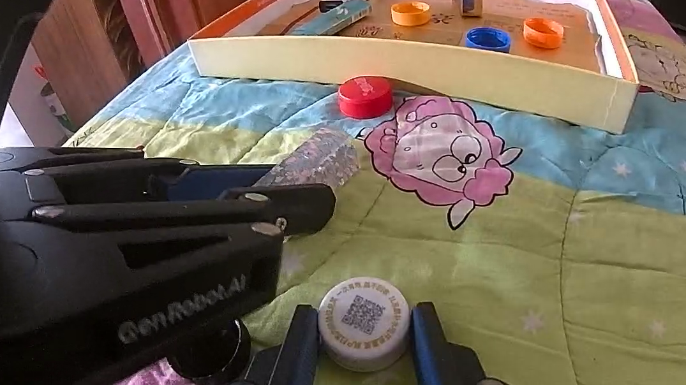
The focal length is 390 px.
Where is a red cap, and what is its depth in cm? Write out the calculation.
Pixel: (365, 98)
Endpoints: (338, 97), (392, 97)
Apparent size = 392 − 338 = 54 px
Actual size ≈ 2.9 cm
Depth = focal length × actual size ÷ apparent size = 390 × 2.9 ÷ 54 = 20.9 cm
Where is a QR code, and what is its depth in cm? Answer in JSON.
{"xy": [365, 311], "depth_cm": 12.1}
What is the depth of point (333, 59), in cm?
22.2
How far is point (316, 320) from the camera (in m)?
0.115
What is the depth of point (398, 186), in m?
0.172
